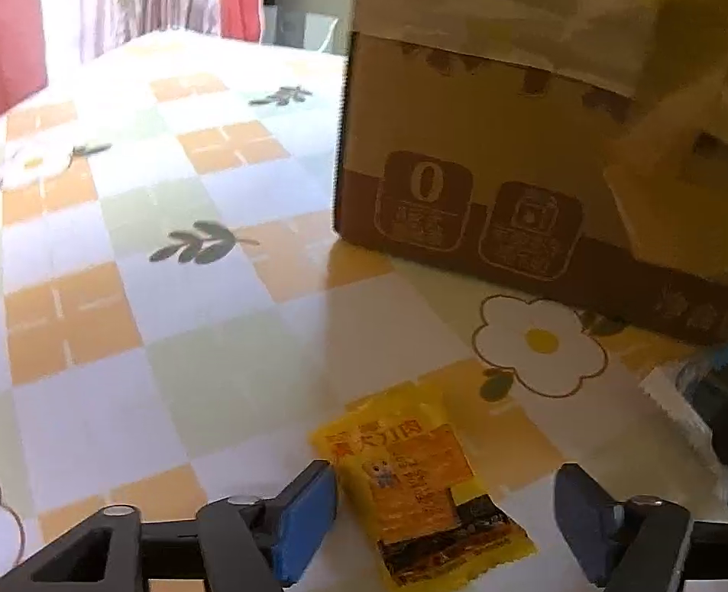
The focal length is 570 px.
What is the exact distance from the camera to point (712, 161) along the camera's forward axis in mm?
167

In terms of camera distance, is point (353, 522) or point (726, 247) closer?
point (353, 522)

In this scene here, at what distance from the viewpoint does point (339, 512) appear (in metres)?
0.163

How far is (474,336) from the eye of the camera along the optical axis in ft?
0.729

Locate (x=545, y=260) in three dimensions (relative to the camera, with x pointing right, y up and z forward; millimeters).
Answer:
(73, 15, 225)

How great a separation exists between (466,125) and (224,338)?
11.8cm

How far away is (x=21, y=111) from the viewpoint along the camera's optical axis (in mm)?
358

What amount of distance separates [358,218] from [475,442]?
0.350 feet

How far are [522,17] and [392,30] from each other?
0.148ft

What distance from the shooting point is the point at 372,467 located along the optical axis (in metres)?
0.155

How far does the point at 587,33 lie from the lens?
16.1 cm

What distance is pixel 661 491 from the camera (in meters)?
0.171

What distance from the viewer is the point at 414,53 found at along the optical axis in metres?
0.187

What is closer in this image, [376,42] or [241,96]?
[376,42]

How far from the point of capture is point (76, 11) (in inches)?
17.12

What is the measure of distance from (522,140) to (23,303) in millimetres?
212

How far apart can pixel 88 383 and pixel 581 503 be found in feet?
0.553

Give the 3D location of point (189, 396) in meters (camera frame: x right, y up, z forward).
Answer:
(-0.061, -0.034, 0.191)

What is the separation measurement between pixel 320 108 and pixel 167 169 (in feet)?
0.383

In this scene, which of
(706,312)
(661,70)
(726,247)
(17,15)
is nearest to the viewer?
(661,70)

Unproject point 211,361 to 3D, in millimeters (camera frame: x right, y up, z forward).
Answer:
(-56, -23, 204)

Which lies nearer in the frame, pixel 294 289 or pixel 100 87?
pixel 294 289

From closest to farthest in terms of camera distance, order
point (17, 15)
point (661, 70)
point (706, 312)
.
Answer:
point (661, 70) < point (706, 312) < point (17, 15)
